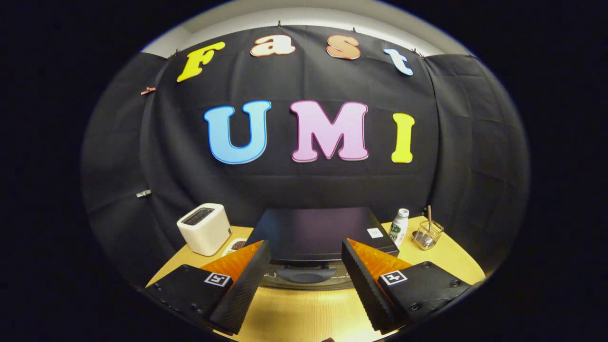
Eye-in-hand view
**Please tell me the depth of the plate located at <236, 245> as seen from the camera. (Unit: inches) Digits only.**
20.5

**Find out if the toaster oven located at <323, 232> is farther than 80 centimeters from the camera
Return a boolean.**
False

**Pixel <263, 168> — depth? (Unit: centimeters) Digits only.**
67.4

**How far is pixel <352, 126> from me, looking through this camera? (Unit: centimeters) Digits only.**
65.5

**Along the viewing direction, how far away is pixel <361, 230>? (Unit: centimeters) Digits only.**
33.9

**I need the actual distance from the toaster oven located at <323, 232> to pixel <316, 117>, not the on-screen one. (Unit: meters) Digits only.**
0.534

